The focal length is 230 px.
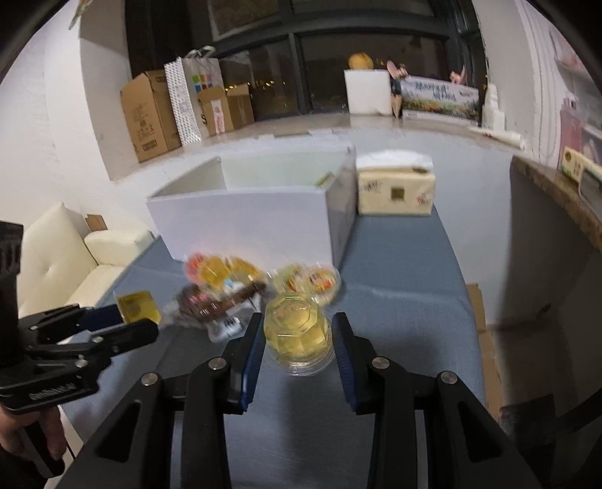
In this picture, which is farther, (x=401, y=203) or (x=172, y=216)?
(x=401, y=203)

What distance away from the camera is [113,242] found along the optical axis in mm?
802

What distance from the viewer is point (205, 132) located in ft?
2.667

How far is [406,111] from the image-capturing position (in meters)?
0.595

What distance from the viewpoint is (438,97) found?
20.47 inches

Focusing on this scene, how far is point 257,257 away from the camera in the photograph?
11.05 inches

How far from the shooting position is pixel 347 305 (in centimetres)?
24.4

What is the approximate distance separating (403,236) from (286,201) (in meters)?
0.205

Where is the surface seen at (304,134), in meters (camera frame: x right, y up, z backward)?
(0.018, 0.288, -0.478)

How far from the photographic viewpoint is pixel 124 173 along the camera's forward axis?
725 mm

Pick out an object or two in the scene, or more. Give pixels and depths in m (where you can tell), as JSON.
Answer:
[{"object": "cream sofa", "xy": [64, 248]}, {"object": "pale yellow jelly cup", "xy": [295, 331], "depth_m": 0.109}, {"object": "tissue pack", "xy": [395, 192], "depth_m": 0.343}, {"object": "white box", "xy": [245, 222], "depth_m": 0.250}]

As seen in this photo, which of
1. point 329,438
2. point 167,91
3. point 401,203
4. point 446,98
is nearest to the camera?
point 329,438

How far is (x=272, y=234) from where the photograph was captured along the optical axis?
0.248 metres

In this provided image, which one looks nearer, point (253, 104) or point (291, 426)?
point (291, 426)

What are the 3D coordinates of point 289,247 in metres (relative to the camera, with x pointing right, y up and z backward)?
(-0.007, 0.013, -0.252)

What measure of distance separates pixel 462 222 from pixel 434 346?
47.3 centimetres

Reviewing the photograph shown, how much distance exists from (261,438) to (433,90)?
3.069 feet

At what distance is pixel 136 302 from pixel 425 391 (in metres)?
0.190
